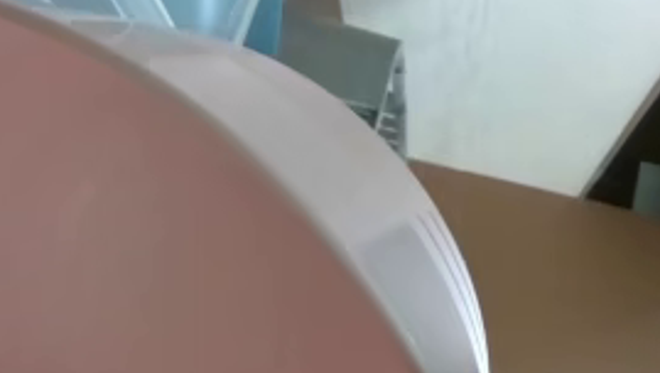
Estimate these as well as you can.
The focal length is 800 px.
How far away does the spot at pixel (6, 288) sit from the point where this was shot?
15 centimeters

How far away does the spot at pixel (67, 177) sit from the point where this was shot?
14 centimeters

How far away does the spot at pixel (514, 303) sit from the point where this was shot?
119 centimeters

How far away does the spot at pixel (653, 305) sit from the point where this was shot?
116 centimeters

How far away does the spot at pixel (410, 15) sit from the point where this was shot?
85 centimeters

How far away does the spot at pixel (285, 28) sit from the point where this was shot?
65 centimeters

